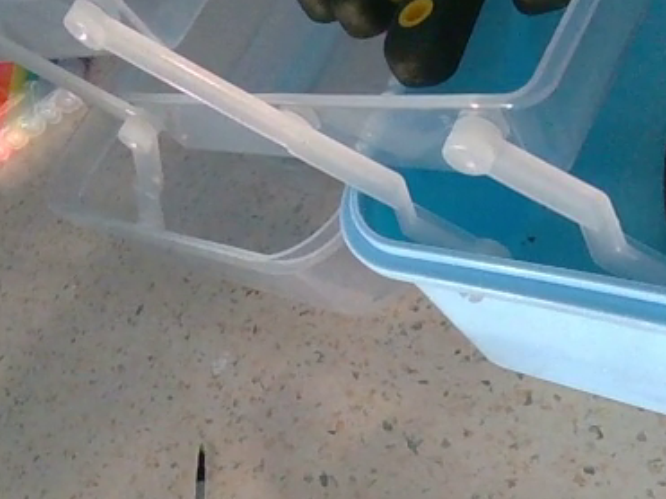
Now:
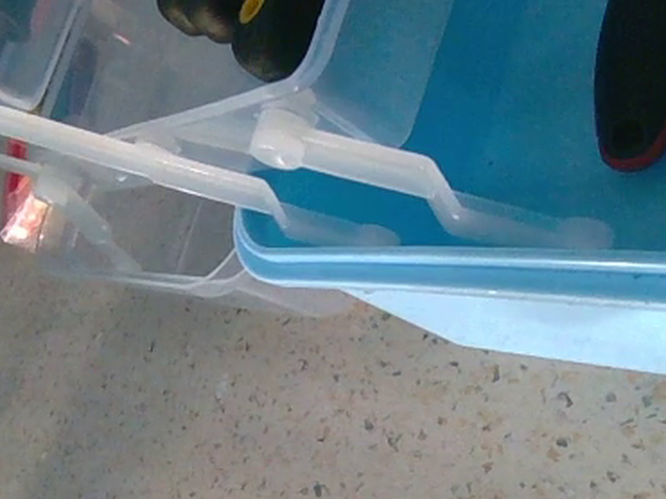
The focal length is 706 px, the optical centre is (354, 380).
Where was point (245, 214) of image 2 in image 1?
[366, 203]
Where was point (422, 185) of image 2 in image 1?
[587, 214]
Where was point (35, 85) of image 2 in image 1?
[178, 25]
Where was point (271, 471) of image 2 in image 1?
[272, 454]
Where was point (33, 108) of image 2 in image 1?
[174, 47]
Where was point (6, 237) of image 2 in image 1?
out of view
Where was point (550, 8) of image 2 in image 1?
[618, 81]
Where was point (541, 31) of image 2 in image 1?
[607, 100]
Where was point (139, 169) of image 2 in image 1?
[278, 136]
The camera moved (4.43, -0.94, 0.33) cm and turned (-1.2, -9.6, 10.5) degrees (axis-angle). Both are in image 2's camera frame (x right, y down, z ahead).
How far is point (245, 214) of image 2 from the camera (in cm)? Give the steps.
Same point in image 1: (366, 203)
Lens distortion: small
Corrected for the turn = (366, 203) rotated by (1.2, 9.6, -10.5) degrees = (451, 175)
Disparity in x = 451 - 245 = 206 px
Pixels from centre = 451 - 354 = 97 px
Depth = (focal length × move right - pixels from centre × move ahead) / disparity = (706 × 4.43 - 97 × 0.33) / 206 = (3127.58 - 32.01) / 206 = 3095.57 / 206 = 15.0 cm
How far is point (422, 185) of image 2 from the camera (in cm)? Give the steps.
Same point in image 1: (587, 214)
Lens distortion: small
Corrected for the turn = (587, 214) rotated by (1.2, 9.6, -10.5) degrees = (689, 132)
Disparity in x = 689 - 422 = 267 px
Pixels from centre = 689 - 354 = 335 px
Depth = (focal length × move right - pixels from centre × move ahead) / disparity = (706 × 4.43 - 335 × 0.33) / 267 = (3127.58 - 110.55) / 267 = 3017.03 / 267 = 11.3 cm
